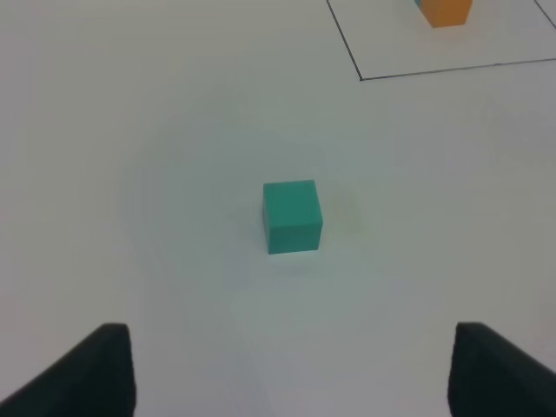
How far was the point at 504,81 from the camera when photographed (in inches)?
21.72

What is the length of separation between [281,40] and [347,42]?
7.3cm

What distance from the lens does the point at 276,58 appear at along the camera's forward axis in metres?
0.554

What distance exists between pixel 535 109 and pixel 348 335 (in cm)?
32.1

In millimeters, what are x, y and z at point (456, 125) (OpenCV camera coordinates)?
(167, -83, 508)

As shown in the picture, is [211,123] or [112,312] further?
[211,123]

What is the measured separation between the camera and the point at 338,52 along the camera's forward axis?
1.857 ft

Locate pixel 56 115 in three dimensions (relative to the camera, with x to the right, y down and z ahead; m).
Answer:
(-0.206, -0.088, 0.485)

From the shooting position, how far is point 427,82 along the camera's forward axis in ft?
1.789

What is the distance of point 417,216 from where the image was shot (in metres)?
0.438

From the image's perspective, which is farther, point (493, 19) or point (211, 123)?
point (493, 19)

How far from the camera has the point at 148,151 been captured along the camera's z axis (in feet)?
1.526

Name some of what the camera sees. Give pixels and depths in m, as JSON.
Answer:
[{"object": "teal cube", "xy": [292, 216], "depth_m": 0.385}]

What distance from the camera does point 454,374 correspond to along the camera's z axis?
0.121 metres

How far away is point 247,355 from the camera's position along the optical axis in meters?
0.355

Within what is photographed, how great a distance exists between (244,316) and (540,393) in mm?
295

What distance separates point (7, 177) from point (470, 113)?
0.425m

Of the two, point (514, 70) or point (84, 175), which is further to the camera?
point (514, 70)
